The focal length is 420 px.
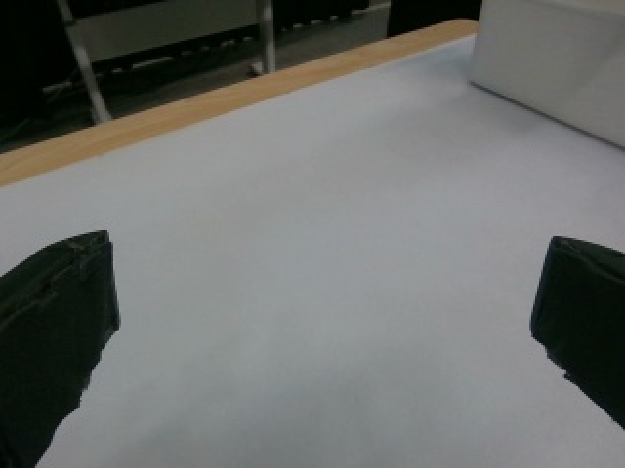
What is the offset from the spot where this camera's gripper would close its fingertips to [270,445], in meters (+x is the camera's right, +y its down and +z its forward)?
(-0.022, 0.087, 0.073)

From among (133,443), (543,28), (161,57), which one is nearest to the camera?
(133,443)

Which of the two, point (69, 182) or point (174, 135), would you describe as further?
point (174, 135)

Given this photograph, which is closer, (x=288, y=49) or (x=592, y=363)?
(x=592, y=363)

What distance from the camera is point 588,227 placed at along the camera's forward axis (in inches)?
11.64

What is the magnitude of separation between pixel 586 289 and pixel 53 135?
1.823 metres

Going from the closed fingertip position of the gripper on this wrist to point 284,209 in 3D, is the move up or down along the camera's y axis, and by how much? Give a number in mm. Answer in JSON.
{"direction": "up", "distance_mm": 24}

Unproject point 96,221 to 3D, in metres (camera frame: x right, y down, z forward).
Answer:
(-0.154, -0.009, 0.291)

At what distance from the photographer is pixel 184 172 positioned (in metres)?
0.336

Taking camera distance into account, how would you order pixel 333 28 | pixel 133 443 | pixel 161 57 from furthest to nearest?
1. pixel 333 28
2. pixel 161 57
3. pixel 133 443

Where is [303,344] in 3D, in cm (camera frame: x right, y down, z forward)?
(-0.5, 5.8, 22.4)

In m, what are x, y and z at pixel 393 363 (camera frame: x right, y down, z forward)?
(0.040, 0.066, 0.216)

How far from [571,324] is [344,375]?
0.142 metres

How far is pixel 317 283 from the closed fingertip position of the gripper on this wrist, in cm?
14.3

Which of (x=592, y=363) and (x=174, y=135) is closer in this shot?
(x=592, y=363)

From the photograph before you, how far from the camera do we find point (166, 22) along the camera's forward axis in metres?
1.532

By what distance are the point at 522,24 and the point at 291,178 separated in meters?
0.250

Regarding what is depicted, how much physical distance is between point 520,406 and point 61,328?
0.203 metres

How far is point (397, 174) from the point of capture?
336 millimetres

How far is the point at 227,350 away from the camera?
220 mm

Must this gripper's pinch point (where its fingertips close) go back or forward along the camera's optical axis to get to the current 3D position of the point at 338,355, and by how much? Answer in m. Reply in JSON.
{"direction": "forward", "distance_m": 0.106}

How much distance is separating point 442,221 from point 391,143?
0.103 meters

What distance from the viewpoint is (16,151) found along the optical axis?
0.392 m

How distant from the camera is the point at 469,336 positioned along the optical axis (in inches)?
9.03

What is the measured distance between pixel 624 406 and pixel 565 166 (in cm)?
32.1

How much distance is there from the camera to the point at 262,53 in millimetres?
1800

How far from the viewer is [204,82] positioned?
1.874 meters
